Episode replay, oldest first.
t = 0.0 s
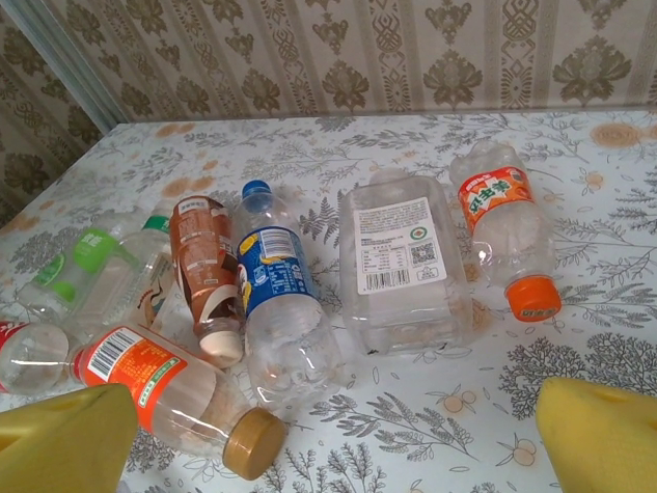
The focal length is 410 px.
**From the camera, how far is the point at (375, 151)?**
Roughly 46.7 cm.

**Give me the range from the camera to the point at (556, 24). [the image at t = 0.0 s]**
Roughly 39.6 cm.

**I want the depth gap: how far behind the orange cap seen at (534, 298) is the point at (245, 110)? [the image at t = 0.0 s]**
Roughly 39.7 cm.

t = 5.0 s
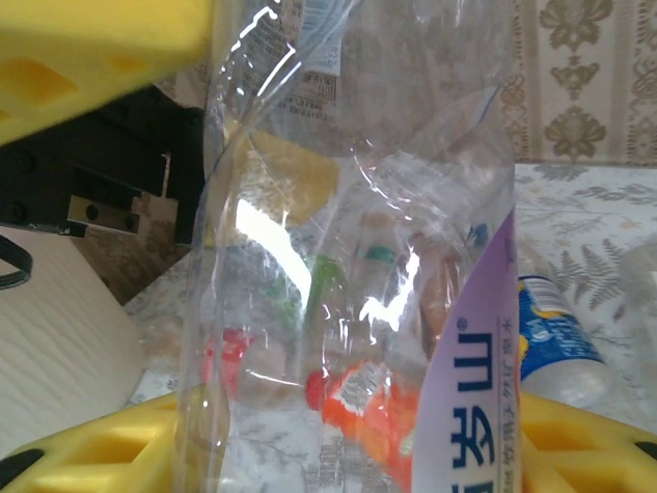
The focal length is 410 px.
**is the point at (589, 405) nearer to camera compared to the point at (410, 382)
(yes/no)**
No.

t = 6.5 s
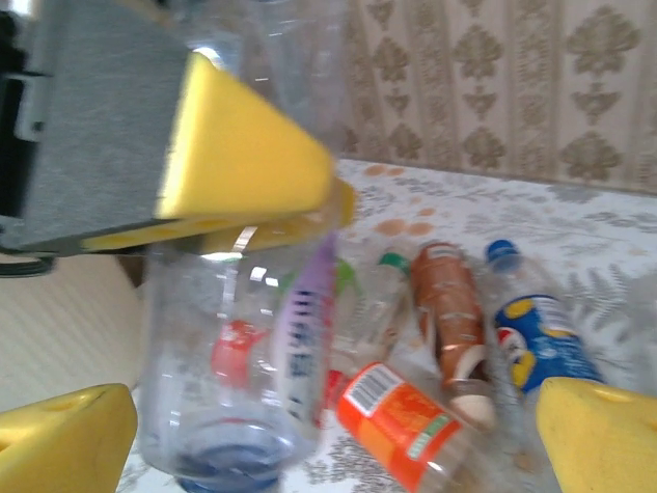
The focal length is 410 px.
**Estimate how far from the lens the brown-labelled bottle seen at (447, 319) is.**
Roughly 32.6 cm.

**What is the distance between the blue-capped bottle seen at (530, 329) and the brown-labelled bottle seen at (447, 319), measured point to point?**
Roughly 6.2 cm.

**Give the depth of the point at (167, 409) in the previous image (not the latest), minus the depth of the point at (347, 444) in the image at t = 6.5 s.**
-24.5 cm.

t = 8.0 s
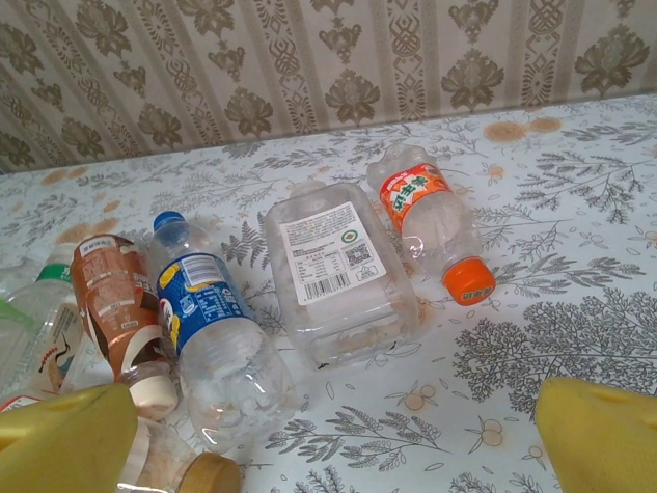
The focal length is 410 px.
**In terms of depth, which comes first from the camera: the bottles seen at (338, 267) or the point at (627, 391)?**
The point at (627, 391).

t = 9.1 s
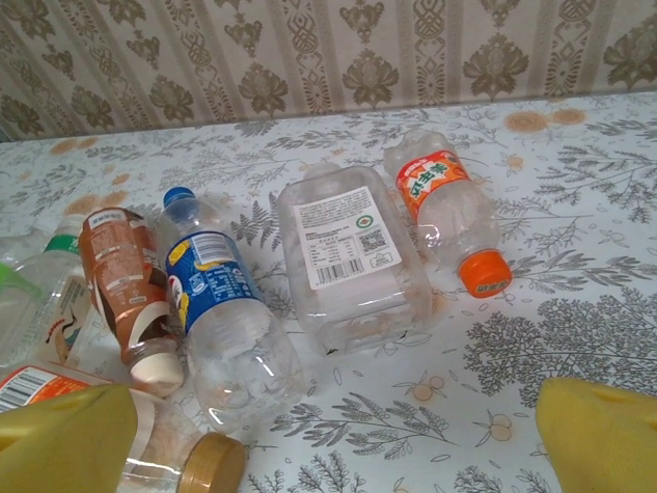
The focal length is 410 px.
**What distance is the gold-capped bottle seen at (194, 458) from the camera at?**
Roughly 20.8 cm.

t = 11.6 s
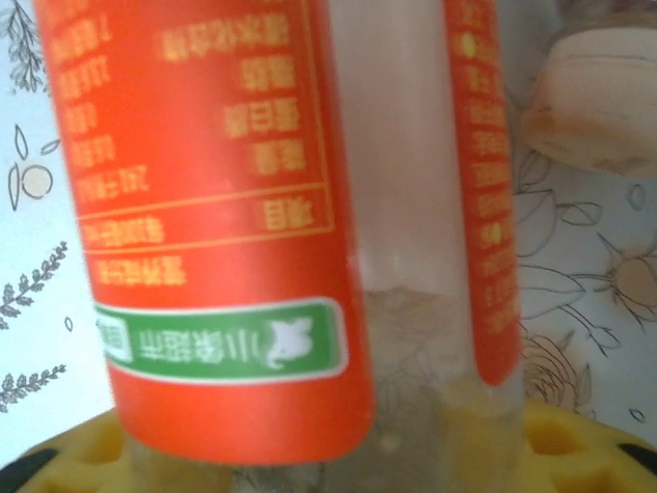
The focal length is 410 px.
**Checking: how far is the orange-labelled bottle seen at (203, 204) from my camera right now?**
Roughly 4.6 cm.

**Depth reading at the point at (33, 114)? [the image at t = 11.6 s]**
Roughly 9.2 cm.

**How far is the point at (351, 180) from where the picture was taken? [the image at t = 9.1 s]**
Roughly 32.2 cm.

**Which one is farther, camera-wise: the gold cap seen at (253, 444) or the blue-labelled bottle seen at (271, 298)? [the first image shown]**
The blue-labelled bottle.

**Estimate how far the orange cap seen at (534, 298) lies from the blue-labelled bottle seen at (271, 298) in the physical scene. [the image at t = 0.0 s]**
Roughly 17.3 cm.

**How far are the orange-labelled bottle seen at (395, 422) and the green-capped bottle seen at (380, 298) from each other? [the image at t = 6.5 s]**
Roughly 13.8 cm.

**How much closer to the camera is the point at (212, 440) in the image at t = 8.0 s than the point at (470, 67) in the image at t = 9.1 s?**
22.4 cm.

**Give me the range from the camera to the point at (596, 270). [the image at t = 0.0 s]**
Roughly 29.4 cm.

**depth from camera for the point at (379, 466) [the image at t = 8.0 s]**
Roughly 23.2 cm.

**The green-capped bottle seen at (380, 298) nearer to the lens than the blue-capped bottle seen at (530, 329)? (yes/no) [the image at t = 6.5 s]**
No.

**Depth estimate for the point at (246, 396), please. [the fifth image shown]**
Roughly 22.5 cm.

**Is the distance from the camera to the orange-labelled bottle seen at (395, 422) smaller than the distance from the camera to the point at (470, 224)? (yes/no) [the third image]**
Yes.

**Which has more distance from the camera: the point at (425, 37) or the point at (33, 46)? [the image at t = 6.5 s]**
The point at (425, 37).

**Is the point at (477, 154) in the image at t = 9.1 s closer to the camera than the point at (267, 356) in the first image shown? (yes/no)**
No.

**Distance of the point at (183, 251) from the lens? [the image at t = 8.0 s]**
Roughly 35.7 cm.

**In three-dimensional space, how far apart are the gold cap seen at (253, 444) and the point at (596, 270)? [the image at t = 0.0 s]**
Roughly 26.7 cm.

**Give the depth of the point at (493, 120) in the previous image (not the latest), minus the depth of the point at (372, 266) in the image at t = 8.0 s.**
15.4 cm.

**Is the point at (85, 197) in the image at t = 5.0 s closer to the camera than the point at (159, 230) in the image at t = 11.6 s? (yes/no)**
No.

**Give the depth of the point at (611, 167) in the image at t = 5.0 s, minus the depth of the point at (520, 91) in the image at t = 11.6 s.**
35.9 cm.

